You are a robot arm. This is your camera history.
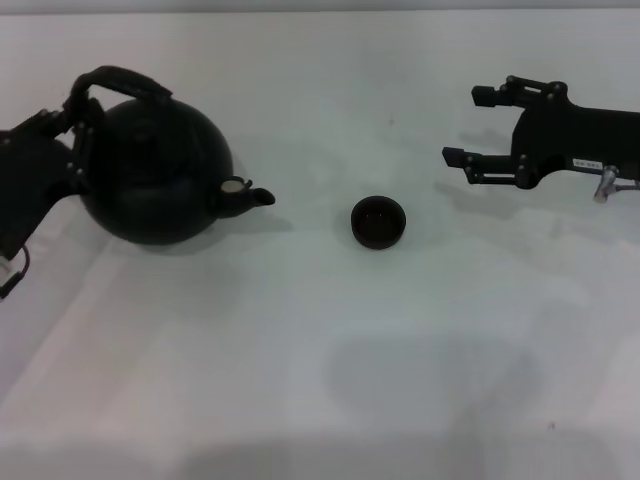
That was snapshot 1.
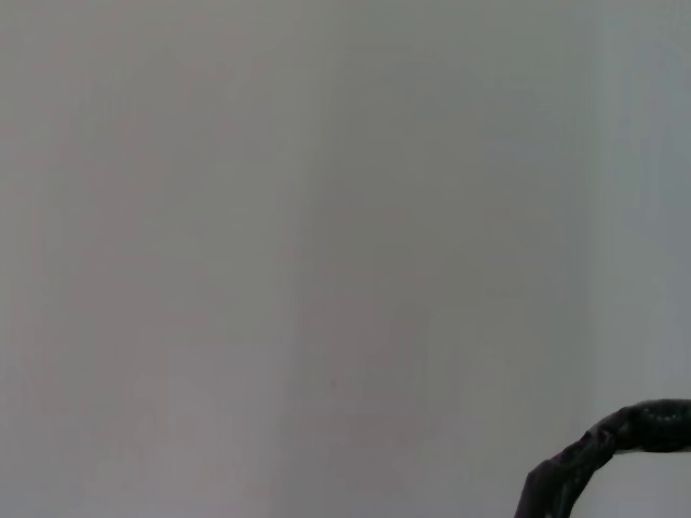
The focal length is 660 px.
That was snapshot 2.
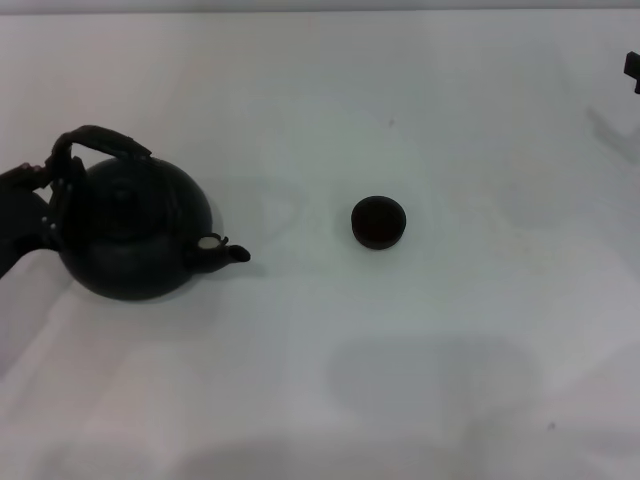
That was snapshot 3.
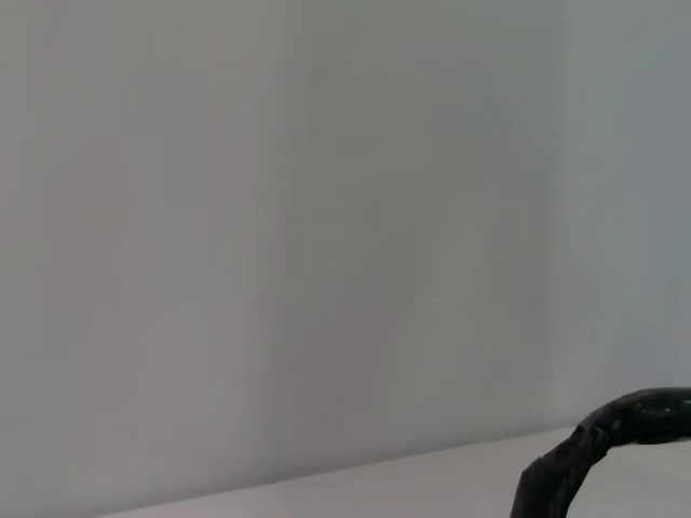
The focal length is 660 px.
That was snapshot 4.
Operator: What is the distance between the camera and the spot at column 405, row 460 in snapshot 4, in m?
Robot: 0.526 m
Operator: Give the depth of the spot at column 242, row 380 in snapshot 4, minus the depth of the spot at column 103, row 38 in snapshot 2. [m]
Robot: 0.084 m
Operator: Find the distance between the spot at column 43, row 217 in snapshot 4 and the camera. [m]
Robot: 0.398 m
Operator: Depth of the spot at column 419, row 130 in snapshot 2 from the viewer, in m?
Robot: 0.487 m
